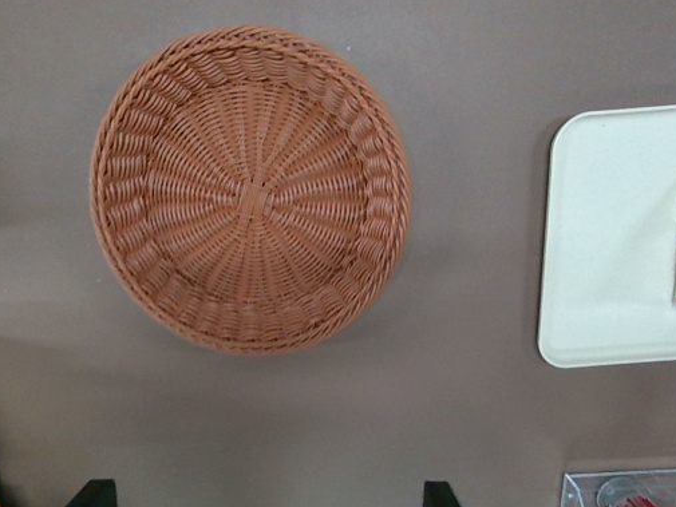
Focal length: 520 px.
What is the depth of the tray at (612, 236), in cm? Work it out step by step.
Actual size ~ 26.7 cm
Edges: (637, 110), (637, 361)
Size in the image = 361 - 110 = 251 px
Distance from the camera = focal length * actual size / size in the image = 520 * 26.7 / 251 = 55.3 cm
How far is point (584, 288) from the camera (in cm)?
55.3
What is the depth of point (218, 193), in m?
0.51
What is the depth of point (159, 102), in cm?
46.5
